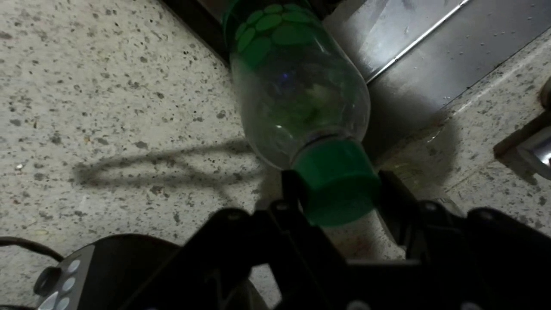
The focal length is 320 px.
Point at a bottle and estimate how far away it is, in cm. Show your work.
Pixel: (299, 82)
Edges: (242, 121), (368, 95)
Span in the image = √((368 - 242)² + (121 - 95)²) = 129 px
Real span ≈ 7.9 cm
Depth = focal length · real span / span in the image = 320 · 7.9 / 129 = 19.6 cm
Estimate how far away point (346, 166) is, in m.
0.14
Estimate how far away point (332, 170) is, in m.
0.14
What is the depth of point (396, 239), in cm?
14.1
